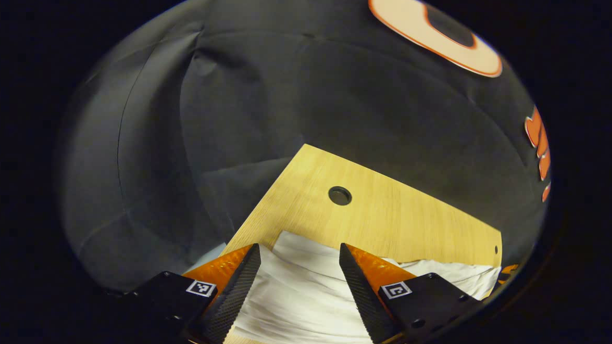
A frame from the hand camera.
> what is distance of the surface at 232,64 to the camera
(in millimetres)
246 mm or so.
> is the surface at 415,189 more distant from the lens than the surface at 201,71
Yes.
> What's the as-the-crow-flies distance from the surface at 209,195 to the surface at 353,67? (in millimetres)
Roughly 562 mm in a straight line.
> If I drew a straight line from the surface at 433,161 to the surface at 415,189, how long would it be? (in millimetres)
Roughly 142 mm.
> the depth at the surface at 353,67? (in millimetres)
Estimated at 245 mm.
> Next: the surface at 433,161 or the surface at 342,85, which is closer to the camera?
The surface at 342,85 is closest.
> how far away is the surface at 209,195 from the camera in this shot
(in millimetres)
Around 477 mm.
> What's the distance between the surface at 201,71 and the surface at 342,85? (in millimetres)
roughly 298 mm
